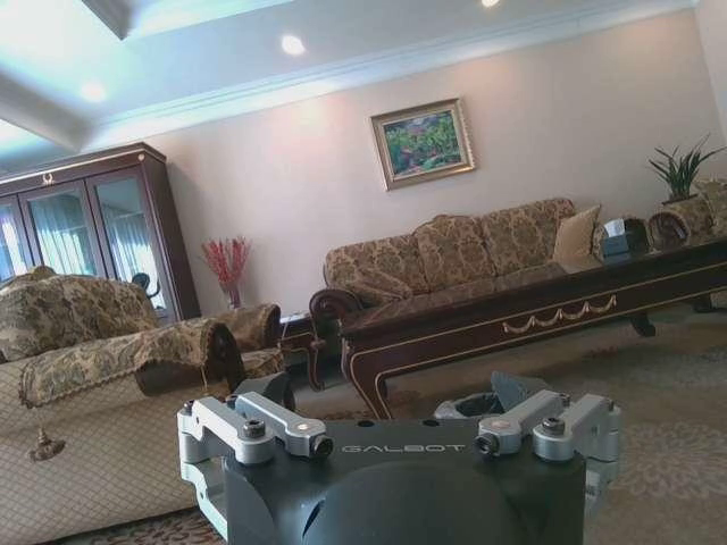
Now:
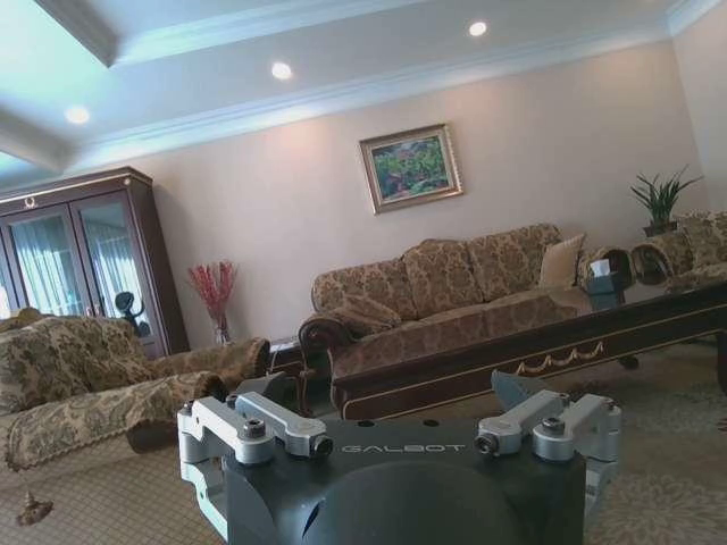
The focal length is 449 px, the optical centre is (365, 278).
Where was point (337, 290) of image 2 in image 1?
[349, 264]
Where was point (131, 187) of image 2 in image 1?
[145, 163]
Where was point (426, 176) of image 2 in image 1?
[438, 152]
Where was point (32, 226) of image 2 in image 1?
[50, 202]
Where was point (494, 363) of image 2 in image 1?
[504, 317]
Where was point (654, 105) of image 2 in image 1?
[675, 76]
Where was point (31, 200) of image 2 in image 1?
[48, 176]
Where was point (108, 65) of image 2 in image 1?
[121, 37]
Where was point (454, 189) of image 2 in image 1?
[467, 164]
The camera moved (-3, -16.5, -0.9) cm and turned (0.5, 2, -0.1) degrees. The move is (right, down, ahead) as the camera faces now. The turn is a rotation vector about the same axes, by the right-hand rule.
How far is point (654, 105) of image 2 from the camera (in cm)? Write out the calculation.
Same point in image 1: (675, 76)
Lens distortion: small
With the camera's turn undone = (675, 76) rotated by (-0.5, -2, 0.1) degrees = (652, 86)
Parallax in y = 86 - 105 = -19 px
Pixels from centre = 86 - 278 = -192 px
Depth = (focal length * move down - pixels from centre * move ahead) / parallax = (449 * (-16.5) - (-192) * (-0.9)) / (-19) = (-7408.5 - 172.8) / (-19) = -7581.3 / (-19) = 399.0 cm
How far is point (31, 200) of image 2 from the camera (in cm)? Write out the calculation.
Same point in image 1: (48, 176)
Lens distortion: small
With the camera's turn undone = (48, 176) rotated by (-0.5, -2, 0.1) degrees = (25, 177)
Parallax in y = 177 - 200 = -23 px
Pixels from centre = 177 - 278 = -101 px
Depth = (focal length * move down - pixels from centre * move ahead) / parallax = (449 * (-16.5) - (-101) * (-0.9)) / (-23) = (-7408.5 - 90.9) / (-23) = -7499.4 / (-23) = 326.1 cm
